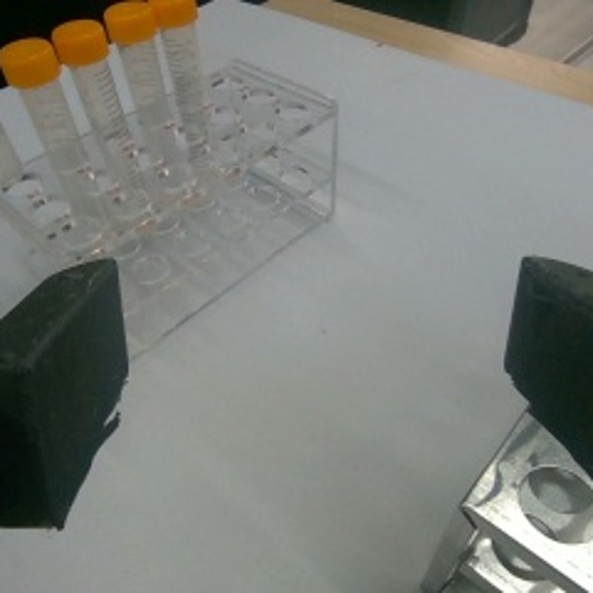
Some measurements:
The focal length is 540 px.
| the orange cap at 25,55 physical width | 0.020 meters |
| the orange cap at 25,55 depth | 0.203 meters |
